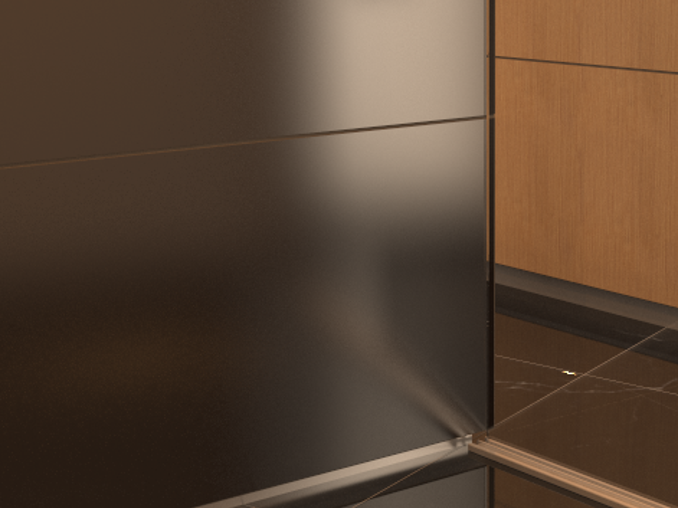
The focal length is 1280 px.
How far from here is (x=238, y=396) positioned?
315 centimetres

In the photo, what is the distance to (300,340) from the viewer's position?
3205mm

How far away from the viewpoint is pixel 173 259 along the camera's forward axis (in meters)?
3.00

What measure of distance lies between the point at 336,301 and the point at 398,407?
37cm

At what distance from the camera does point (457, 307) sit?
3.42 metres

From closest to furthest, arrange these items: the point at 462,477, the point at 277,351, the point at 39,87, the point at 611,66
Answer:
the point at 39,87, the point at 611,66, the point at 277,351, the point at 462,477

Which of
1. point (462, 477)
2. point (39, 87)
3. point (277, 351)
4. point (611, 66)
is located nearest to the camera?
point (39, 87)

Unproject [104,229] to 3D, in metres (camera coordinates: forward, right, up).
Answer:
(2.90, -0.52, 0.06)

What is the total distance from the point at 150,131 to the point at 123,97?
0.10 metres

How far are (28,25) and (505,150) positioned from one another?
1.24 m

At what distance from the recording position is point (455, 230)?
3364 mm

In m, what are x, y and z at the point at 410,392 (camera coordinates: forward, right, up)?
(3.40, 0.19, -0.37)

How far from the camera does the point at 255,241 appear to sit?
309 cm

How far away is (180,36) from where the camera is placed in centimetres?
289

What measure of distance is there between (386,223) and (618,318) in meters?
0.63

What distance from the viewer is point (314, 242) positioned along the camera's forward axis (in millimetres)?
3167

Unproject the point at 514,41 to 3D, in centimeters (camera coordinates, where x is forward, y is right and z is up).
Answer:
(321, 45, 54)

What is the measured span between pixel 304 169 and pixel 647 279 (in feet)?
2.85

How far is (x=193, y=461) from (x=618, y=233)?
1.16 metres

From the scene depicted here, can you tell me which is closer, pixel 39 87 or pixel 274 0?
pixel 39 87

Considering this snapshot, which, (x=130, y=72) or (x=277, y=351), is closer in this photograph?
(x=130, y=72)

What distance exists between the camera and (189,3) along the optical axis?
289 cm
